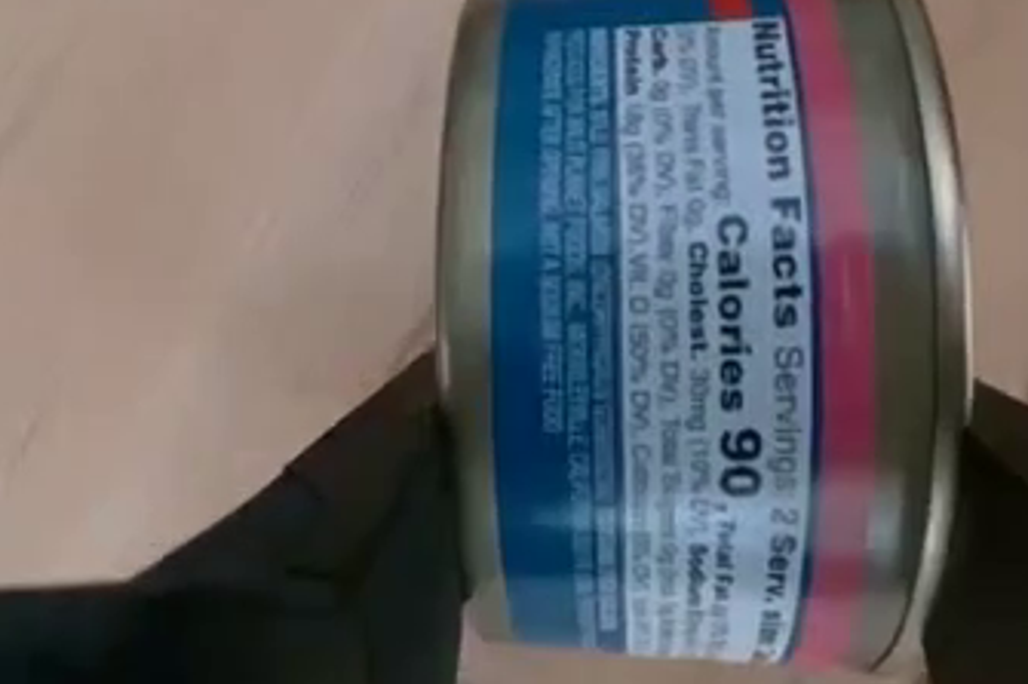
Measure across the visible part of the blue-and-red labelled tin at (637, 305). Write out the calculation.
True span ≈ 4.4 cm
Edge pixels: (440, 305), (965, 305)
Apparent span = 965 - 440 = 525 px
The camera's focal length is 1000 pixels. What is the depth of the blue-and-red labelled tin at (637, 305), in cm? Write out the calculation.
Distance = focal length · true span / apparent span = 1000 · 4.4 / 525 = 8.4 cm
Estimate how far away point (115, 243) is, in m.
0.17
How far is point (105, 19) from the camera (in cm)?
17.7
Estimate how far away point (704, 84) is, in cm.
8.7
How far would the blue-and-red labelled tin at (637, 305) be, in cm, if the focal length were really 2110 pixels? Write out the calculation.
Distance = focal length · true span / apparent span = 2110 · 4.4 / 525 = 17.7 cm
